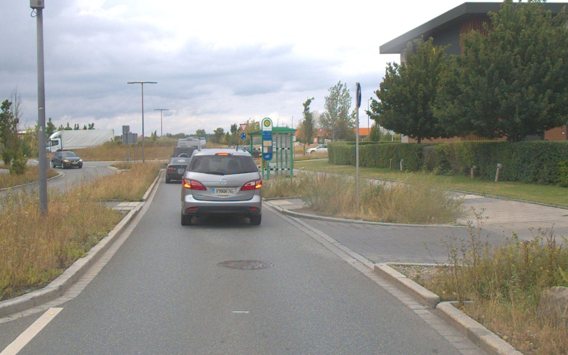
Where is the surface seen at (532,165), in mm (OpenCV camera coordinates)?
(8453, -389, 21756)

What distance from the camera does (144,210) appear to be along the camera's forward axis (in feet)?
55.6

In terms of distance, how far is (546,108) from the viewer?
2158 cm

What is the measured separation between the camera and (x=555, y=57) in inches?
847

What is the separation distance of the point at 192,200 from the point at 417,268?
599cm

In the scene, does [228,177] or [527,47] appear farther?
[527,47]

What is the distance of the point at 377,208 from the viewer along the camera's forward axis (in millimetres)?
14846

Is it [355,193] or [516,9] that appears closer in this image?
[355,193]

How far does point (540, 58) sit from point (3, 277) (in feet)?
64.9

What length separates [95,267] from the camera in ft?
27.3

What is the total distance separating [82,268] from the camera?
7.70m

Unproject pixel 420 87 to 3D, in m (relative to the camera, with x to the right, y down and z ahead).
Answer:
(6.76, -4.26, 31.21)

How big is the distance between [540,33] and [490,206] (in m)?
9.93

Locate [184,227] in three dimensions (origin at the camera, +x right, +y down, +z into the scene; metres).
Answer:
(-2.03, 0.97, 12.74)

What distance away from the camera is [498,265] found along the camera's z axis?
6.87 m

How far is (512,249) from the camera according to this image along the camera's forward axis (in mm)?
7745

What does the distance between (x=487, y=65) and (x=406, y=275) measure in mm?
16251

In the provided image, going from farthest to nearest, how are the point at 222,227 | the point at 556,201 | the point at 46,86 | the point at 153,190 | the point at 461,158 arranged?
the point at 461,158 > the point at 153,190 > the point at 556,201 > the point at 222,227 > the point at 46,86

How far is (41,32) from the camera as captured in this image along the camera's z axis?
11735mm

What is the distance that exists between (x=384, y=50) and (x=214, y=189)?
41769 millimetres

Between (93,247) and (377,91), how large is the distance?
2561 cm

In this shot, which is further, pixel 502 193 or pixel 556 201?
pixel 502 193

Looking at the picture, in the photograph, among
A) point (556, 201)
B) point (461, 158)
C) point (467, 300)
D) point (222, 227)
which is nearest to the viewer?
point (467, 300)
